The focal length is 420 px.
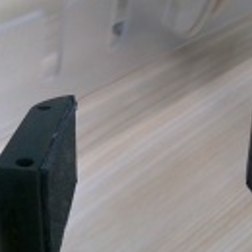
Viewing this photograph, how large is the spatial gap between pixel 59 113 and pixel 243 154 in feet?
0.48

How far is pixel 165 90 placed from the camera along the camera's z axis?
0.805 feet

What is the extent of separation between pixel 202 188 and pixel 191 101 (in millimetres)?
56

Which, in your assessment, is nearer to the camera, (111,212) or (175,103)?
(111,212)

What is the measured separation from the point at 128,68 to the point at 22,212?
173 millimetres

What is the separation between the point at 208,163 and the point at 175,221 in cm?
3.8

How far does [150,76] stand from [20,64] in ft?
0.29

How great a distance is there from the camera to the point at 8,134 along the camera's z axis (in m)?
0.21

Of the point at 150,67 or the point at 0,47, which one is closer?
the point at 0,47

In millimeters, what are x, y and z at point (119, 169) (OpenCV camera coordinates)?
(-3, 22, 210)

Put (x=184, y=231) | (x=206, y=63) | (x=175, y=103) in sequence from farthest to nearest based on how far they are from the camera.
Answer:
(x=206, y=63) → (x=175, y=103) → (x=184, y=231)

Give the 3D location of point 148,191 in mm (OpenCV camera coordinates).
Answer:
(11, 32, 205)

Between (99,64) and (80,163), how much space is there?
2.09 inches

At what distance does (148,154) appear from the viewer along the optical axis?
0.714 feet

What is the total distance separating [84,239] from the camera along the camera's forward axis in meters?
0.19

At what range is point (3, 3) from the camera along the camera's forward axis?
23.3 cm

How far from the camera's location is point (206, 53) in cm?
26.8

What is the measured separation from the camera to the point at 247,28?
287 mm

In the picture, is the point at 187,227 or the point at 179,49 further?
the point at 179,49

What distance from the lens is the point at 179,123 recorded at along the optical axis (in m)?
0.23

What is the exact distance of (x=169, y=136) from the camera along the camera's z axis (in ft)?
0.74

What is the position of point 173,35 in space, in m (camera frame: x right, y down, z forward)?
(0.028, -0.054, 0.251)

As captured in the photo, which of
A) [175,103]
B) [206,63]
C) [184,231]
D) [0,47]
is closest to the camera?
[0,47]
